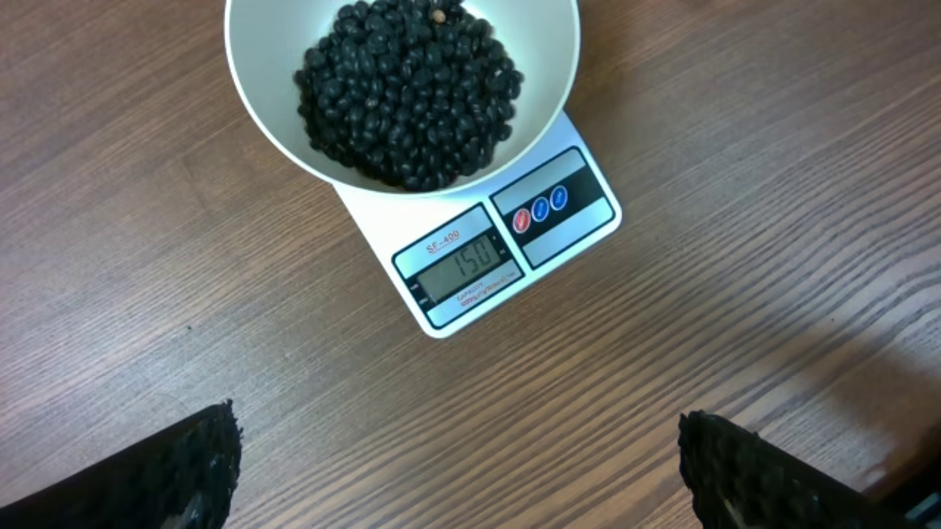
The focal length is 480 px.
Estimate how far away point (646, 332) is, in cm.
32.9
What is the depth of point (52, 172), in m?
0.31
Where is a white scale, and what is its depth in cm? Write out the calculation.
Location: (468, 244)
Endpoints: (384, 268), (584, 145)
Size in the image = √((584 − 384)² + (268 − 145)²) = 235 px
Actual size ≈ 15.2 cm
Distance from the camera = focal length × actual size / size in the image = 480 × 15.2 / 235 = 31.0 cm
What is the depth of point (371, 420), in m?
0.31
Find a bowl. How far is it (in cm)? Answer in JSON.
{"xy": [275, 28], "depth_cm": 25.2}
